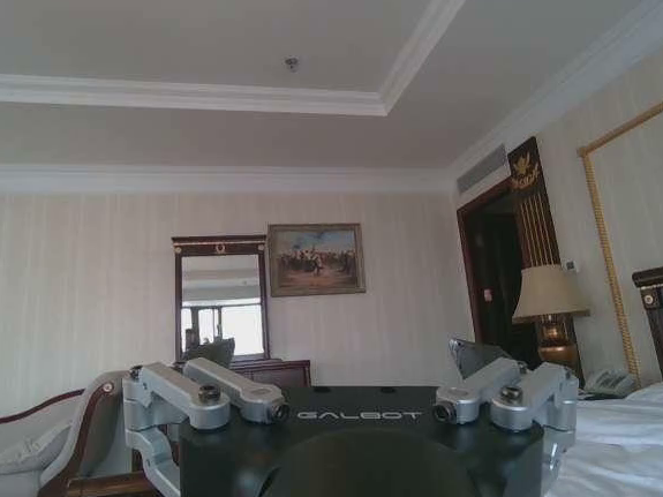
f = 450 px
Of the two, the framed painting @ column 315, row 257 and the lamp @ column 549, row 295, the one nearest the camera is the lamp.
The depth at the surface at column 595, row 452 is 1.20 metres.
Straight-line distance, the lamp @ column 549, row 295 to the framed painting @ column 315, row 257: 1.81 metres.
In camera coordinates, the surface at column 104, row 34 has a depth of 2.27 metres.
The camera sees the surface at column 99, row 193 at a depth of 3.47 metres.
The segment joining the surface at column 99, row 193 and the surface at column 595, row 452 has a length of 3.51 metres.
From where the picture was taken, the surface at column 23, row 260 is about 3.22 metres away.
